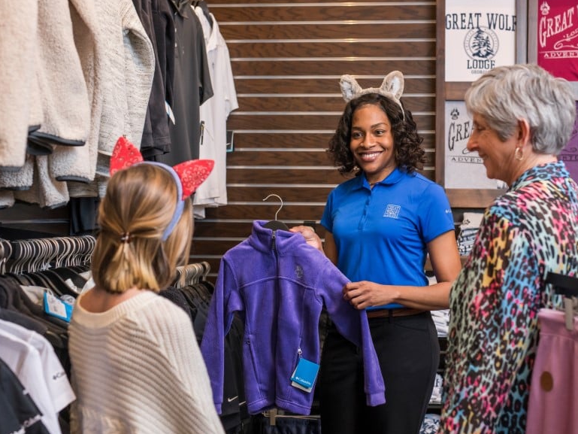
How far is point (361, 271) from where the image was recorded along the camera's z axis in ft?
9.23

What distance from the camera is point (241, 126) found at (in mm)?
4819

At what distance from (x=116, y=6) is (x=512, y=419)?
1.87 m

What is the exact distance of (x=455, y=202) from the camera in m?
4.41

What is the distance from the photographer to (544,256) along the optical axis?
5.55ft

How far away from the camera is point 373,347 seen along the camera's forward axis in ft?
8.74

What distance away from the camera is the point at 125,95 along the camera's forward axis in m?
2.71

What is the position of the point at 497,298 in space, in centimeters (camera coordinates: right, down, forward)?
(47, 18, 170)

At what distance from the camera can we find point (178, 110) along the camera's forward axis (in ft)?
11.6

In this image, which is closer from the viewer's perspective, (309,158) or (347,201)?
(347,201)

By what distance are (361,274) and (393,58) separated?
224 centimetres

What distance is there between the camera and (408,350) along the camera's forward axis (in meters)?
2.71

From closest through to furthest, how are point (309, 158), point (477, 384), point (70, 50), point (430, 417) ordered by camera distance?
point (477, 384), point (70, 50), point (430, 417), point (309, 158)

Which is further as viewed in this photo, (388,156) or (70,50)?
(388,156)

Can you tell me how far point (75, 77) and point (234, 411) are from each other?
1500mm

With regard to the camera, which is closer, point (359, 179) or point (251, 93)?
point (359, 179)

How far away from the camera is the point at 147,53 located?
2914 mm

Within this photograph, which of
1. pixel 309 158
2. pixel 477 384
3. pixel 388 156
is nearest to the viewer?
pixel 477 384

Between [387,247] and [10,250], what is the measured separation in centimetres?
128

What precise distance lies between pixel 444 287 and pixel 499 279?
3.26 ft

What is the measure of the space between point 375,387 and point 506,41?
2583 mm

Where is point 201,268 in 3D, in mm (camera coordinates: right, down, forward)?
(-451, 262, 3966)

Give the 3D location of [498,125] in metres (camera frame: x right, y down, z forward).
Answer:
(0.50, -0.22, 1.82)
